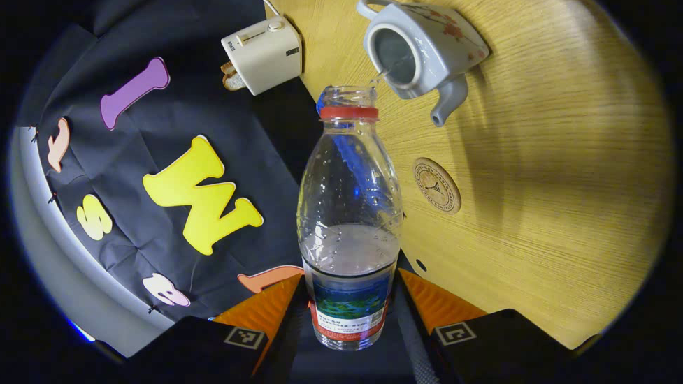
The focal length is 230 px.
[INFO] depth offset pixel <249, 59> relative to pixel <311, 239>: 9.1 inches
[INFO] pixel <255, 276> distance from lens: 27.4 inches
[INFO] Euclidean pixel <311, 239>–pixel <249, 59>: 16.7 inches
[INFO] excess range of pixel <405, 151> relative to pixel <321, 327>: 8.4 inches
[INFO] point-to-point distance pixel <255, 276>–pixel <490, 171>: 30.4 inches
[INFO] pixel <490, 171> depth estimate: 7.3 inches
